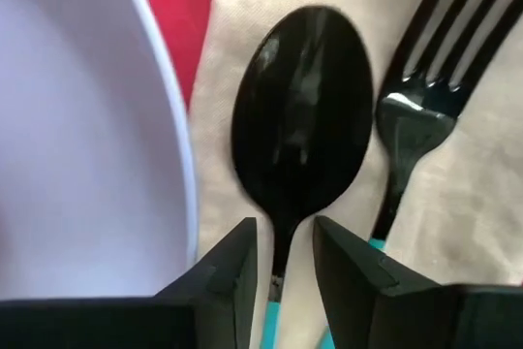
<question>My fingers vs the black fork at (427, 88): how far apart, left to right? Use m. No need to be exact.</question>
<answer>0.04 to the right</answer>
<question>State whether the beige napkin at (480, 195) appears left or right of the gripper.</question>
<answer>right</answer>
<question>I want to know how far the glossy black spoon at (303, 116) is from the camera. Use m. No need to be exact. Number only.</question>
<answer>0.10</answer>
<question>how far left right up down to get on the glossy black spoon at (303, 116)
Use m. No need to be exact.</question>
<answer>0.01 to the right; 0.04 up</answer>
